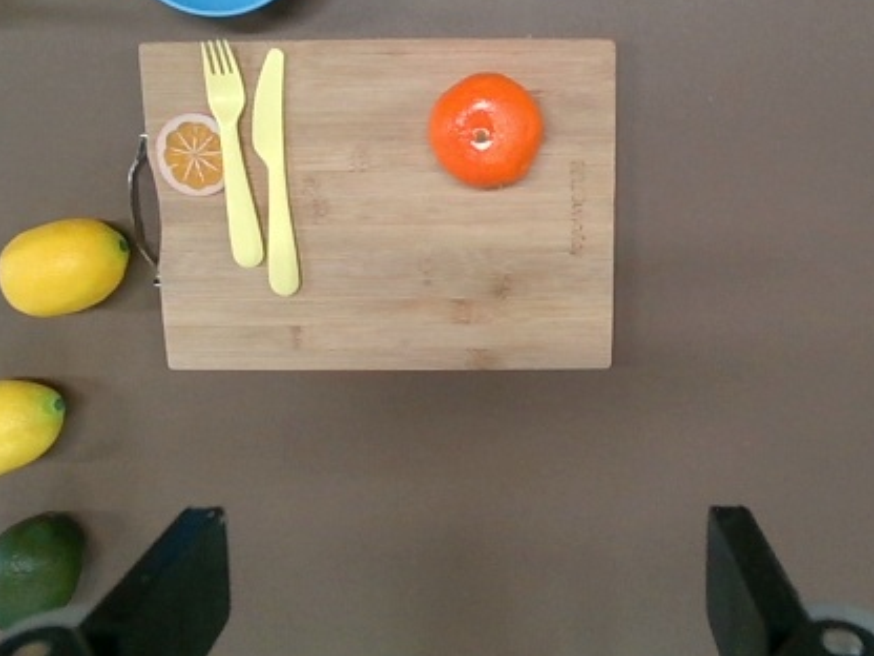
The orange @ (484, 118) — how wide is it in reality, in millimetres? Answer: 74
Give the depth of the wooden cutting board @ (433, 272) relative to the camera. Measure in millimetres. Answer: 586
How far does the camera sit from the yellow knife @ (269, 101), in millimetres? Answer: 561
